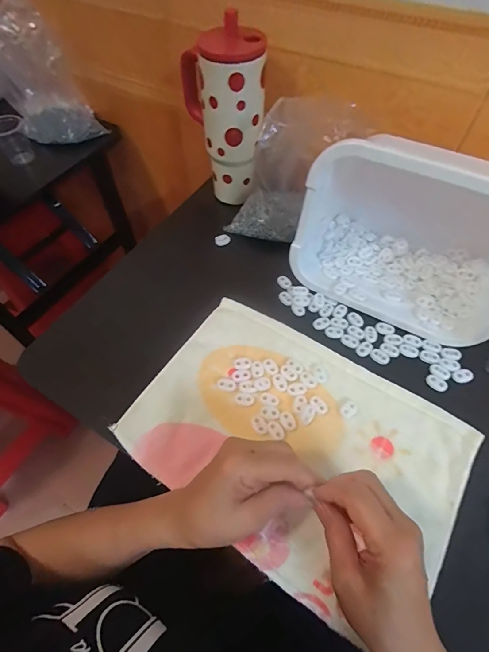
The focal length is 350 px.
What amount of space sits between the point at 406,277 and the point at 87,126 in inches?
26.62

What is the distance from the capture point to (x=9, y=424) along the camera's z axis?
1286 mm

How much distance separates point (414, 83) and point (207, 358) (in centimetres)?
41.6

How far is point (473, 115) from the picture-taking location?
0.425 meters

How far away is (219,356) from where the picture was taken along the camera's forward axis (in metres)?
0.432

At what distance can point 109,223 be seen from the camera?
1059mm

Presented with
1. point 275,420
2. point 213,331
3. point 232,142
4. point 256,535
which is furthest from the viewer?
point 232,142

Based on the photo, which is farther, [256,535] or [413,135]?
[413,135]

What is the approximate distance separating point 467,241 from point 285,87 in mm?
342

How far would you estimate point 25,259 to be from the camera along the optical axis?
2.690ft

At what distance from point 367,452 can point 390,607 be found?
0.516ft

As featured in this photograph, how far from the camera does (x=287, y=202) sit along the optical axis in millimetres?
526

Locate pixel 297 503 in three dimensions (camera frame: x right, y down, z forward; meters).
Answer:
(0.044, 0.147, 0.287)

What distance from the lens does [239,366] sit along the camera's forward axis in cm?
41.9

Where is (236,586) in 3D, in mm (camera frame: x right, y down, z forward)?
(-10, 334, 441)

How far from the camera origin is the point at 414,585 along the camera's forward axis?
229 mm

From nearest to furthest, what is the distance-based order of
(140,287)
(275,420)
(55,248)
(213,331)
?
1. (275,420)
2. (213,331)
3. (140,287)
4. (55,248)

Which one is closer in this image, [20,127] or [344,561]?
[344,561]

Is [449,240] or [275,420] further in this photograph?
[449,240]

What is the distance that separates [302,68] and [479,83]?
22.0 centimetres

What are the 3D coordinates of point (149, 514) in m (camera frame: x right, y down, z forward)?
(-0.085, 0.169, 0.307)

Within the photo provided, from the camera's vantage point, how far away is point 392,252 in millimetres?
509

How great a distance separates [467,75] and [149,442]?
0.536 metres
